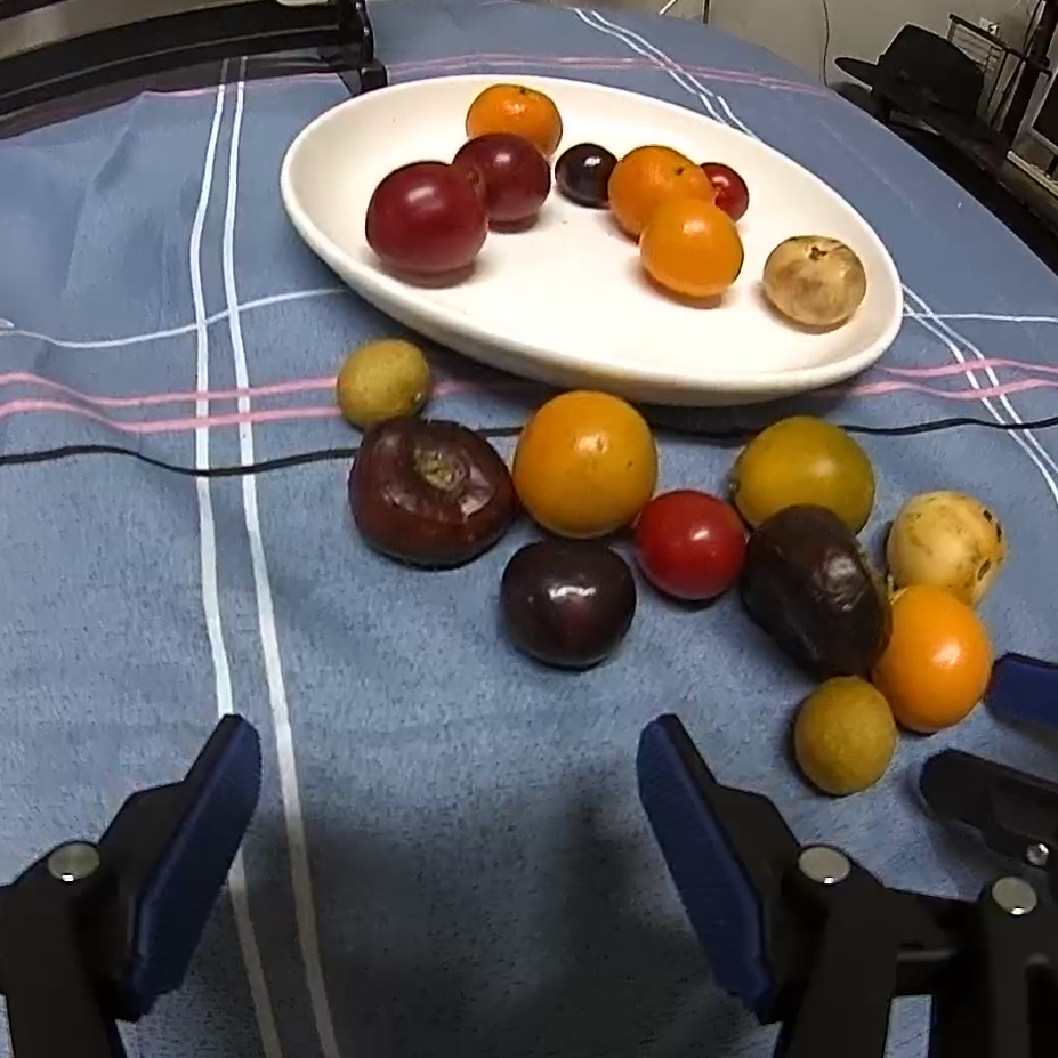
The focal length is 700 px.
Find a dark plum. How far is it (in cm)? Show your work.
Location: (570, 604)
Edges: (499, 598), (634, 610)
Size in the image = √((634 − 499)² + (610 − 598)²) = 136 px
True size ≈ 3.1 cm
Depth = focal length × true size ÷ size in the image = 700 × 3.1 ÷ 136 = 16.0 cm
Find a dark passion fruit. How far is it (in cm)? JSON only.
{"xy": [815, 590], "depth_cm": 13.6}
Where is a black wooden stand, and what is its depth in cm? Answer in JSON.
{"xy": [82, 65], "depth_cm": 32.9}
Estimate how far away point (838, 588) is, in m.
0.135
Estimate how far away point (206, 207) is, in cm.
27.2
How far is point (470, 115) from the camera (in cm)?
28.3
